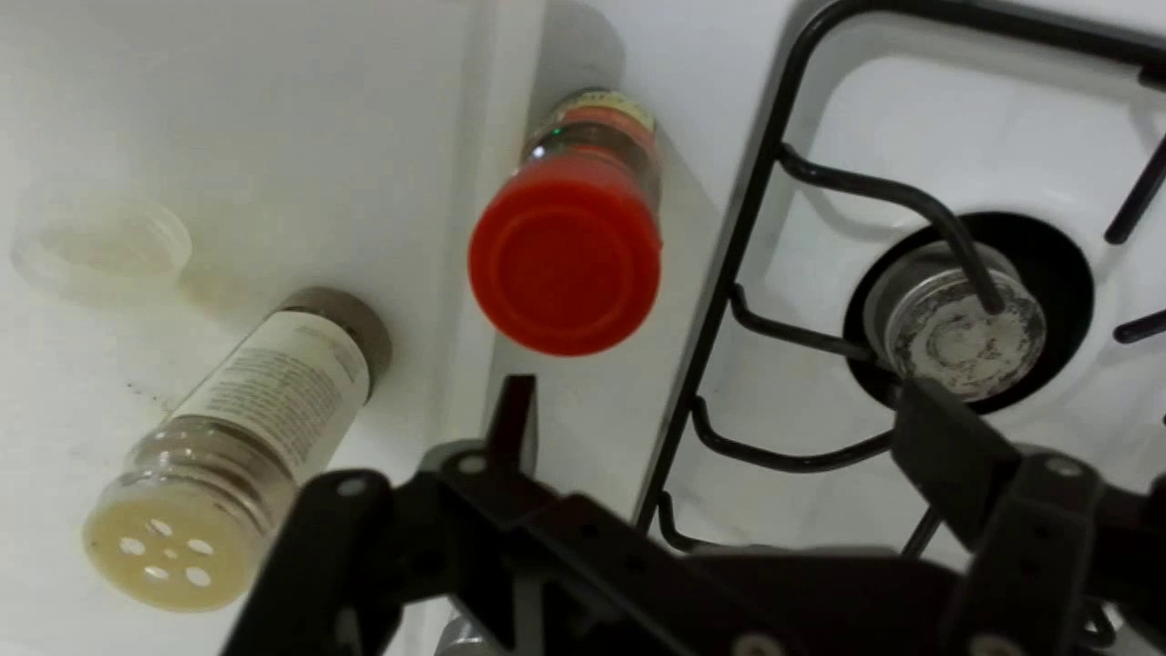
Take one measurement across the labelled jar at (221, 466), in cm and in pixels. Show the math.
Actual size ≈ 9.5 cm
Endpoints: (138, 600), (319, 312)
Size in pixels = sqrt((319 - 138)^2 + (600 - 312)^2) = 340 px
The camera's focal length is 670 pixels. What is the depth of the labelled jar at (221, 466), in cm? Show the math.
Depth = focal length * actual size / size in pixels = 670 * 9.5 / 340 = 18.7 cm
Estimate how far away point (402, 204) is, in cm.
22.6
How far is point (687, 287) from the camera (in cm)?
27.5
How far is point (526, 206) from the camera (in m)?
0.146
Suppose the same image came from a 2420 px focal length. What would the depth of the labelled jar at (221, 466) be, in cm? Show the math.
Depth = focal length * actual size / size in pixels = 2420 * 9.5 / 340 = 67.6 cm
